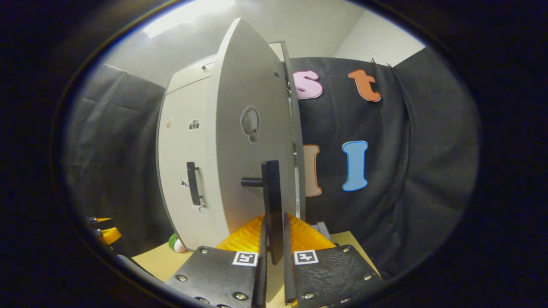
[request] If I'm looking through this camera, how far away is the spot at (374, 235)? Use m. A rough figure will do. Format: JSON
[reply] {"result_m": 0.63}
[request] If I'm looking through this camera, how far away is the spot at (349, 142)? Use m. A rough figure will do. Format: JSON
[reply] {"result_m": 0.64}
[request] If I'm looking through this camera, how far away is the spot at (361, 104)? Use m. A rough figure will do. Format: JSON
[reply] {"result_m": 0.60}
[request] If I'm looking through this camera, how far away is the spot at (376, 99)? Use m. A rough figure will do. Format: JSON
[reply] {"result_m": 0.57}
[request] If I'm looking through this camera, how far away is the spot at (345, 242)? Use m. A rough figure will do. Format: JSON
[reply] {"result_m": 0.59}
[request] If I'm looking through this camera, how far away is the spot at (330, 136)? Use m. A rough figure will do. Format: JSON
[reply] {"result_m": 0.66}
